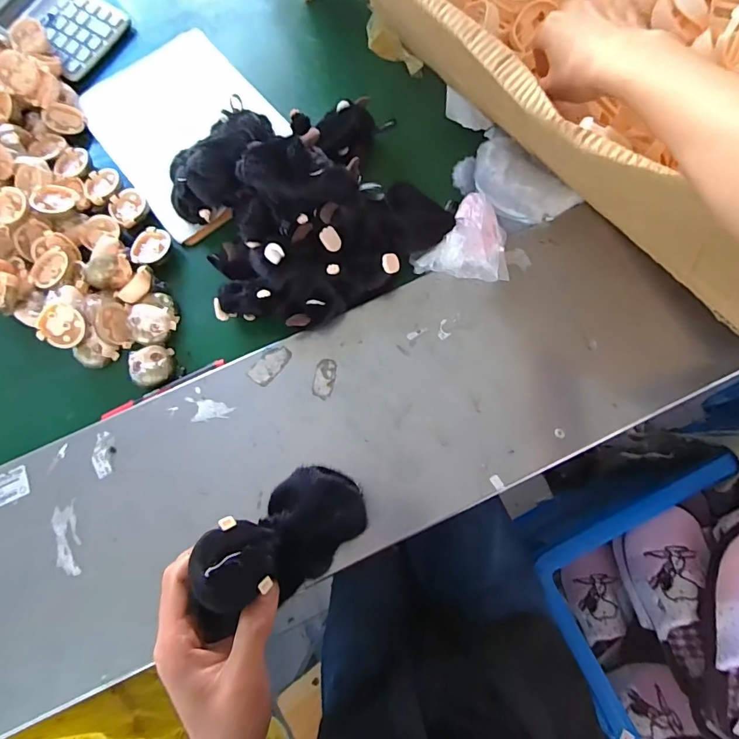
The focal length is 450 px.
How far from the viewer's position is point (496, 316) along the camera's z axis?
1.646 ft

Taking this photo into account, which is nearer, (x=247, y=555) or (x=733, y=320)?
(x=247, y=555)

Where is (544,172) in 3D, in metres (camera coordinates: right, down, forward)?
(0.198, -0.224, 0.516)

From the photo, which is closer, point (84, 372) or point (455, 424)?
point (455, 424)

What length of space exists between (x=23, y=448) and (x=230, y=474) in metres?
0.239

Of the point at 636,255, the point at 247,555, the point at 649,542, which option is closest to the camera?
the point at 247,555

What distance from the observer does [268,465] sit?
45.3 cm

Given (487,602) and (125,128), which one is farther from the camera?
(125,128)

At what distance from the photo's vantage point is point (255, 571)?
28.6cm

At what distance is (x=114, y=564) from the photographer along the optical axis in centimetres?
43.5

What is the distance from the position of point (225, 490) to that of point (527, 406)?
1.247 ft

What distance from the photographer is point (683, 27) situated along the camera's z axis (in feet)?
1.517

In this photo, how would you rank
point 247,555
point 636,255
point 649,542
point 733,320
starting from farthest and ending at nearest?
point 649,542, point 636,255, point 733,320, point 247,555

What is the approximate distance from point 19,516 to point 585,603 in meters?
0.794

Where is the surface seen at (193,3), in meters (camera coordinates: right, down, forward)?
(-0.265, -0.550, 0.683)

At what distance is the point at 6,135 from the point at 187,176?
0.962 feet

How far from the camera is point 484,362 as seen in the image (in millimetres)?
479

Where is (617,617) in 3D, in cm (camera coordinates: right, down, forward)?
(39.2, 39.2, 71.8)

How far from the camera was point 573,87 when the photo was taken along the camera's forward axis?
393mm

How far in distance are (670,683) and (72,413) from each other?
86.9cm

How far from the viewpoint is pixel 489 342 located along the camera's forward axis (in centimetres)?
49.0

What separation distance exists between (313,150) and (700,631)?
2.507 ft

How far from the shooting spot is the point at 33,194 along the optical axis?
0.556 meters
